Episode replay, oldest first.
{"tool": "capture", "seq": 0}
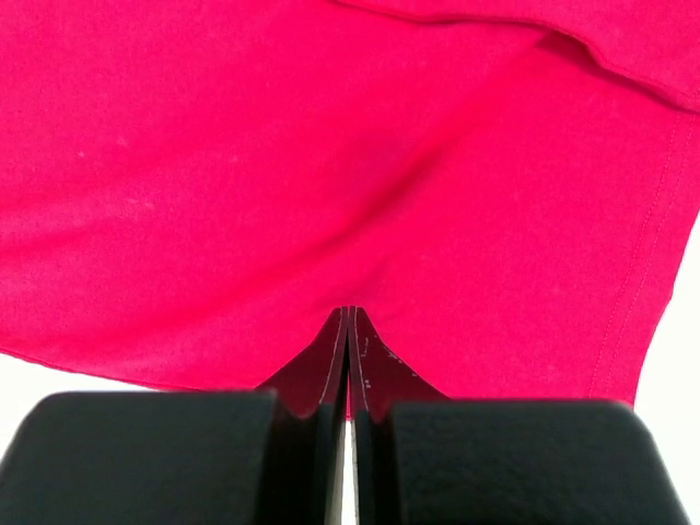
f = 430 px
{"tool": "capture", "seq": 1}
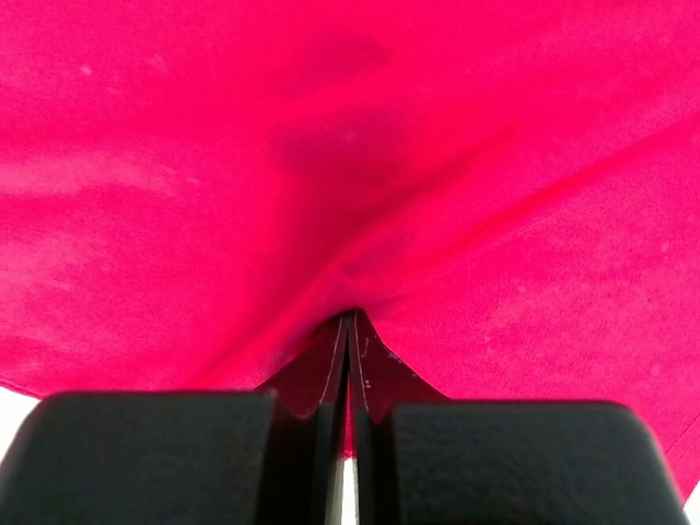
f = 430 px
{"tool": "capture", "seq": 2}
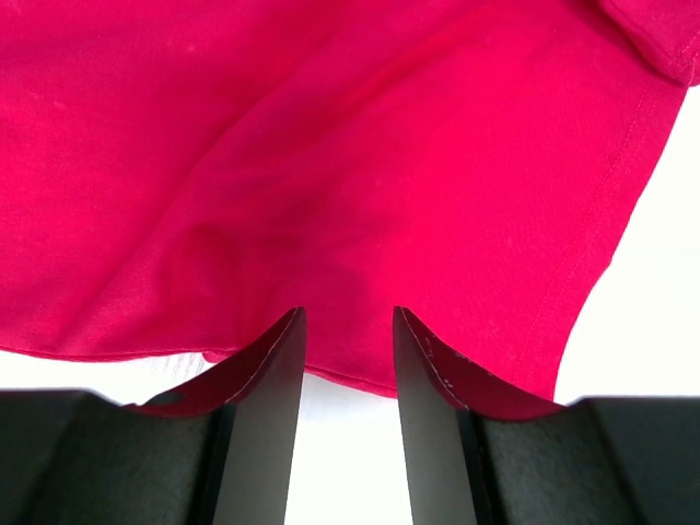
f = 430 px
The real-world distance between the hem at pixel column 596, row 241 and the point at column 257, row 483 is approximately 8 inches.
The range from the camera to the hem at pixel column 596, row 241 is 8 inches.
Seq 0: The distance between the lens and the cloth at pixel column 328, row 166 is 8 inches.
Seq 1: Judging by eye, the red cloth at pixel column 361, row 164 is 5 inches from the camera.
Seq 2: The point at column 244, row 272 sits 7 inches from the camera.
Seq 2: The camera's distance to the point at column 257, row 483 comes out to 3 inches.
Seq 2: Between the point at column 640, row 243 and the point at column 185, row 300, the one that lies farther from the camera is the point at column 640, row 243.
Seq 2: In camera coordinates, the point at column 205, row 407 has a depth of 3 inches.
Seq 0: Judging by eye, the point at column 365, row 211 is 8 inches from the camera.
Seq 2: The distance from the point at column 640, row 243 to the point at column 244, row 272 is 7 inches.
